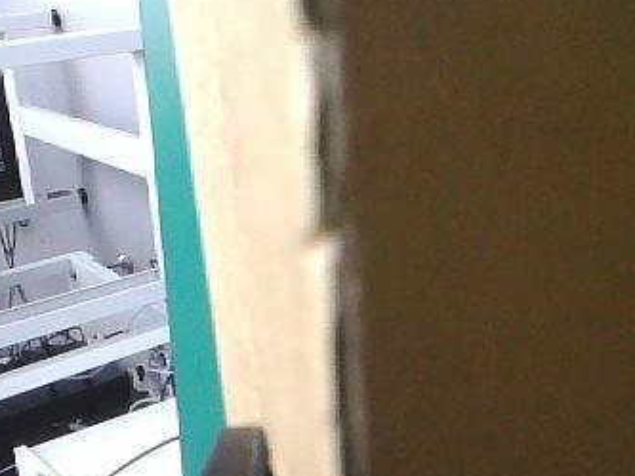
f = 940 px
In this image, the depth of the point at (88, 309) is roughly 2.016m.
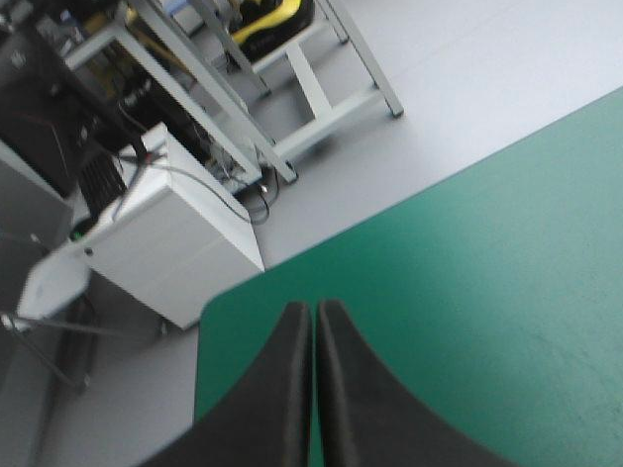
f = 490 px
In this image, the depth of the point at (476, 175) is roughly 0.558m.
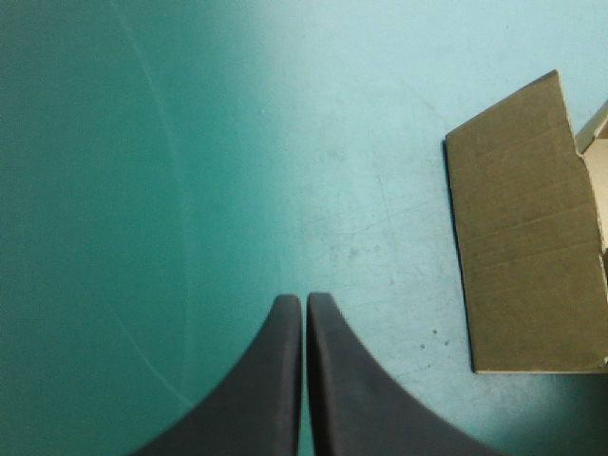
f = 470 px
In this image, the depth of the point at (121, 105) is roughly 0.333m.
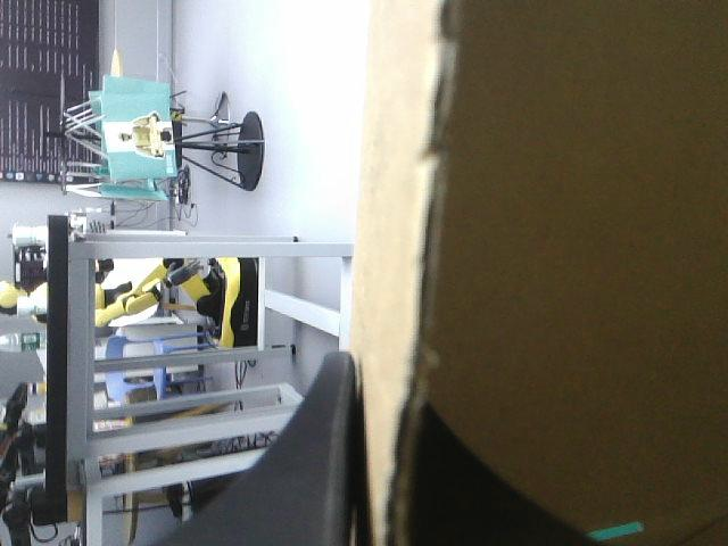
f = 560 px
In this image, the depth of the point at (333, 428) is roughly 0.085m.
